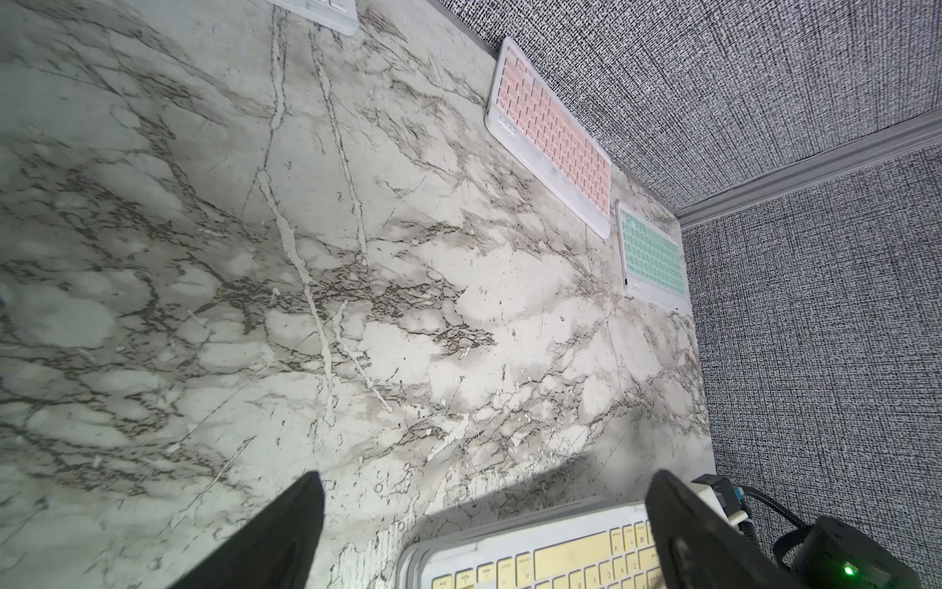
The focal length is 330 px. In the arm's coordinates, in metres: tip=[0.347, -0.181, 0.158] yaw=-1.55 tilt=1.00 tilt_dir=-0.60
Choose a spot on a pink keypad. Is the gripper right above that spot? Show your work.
Pink keypad: pixel (541, 117)
Going straight down, the gripper lands at: (322, 443)
Gap right in the image ≈ 0.221 m
Gap up in the image ≈ 0.354 m
Image right, in the arm's axes = (cos(yaw), sin(yaw)) = (cos(-1.55), sin(-1.55)) = (0.021, -1.000)
Image up, in the arm's axes = (-sin(yaw), cos(yaw)) = (1.000, 0.021)
Move = gap right × image right + gap up × image up = 0.221 × (0.021, -1.000) + 0.354 × (1.000, 0.021) = (0.359, -0.214) m
Target = tip + move = (0.347, -0.181) + (0.359, -0.214) = (0.706, -0.395) m
Length of the move = √(0.359² + (-0.214)²) = 0.418 m
Lined up (within 0.02 m)? 0.418 ≥ 0.02, so no
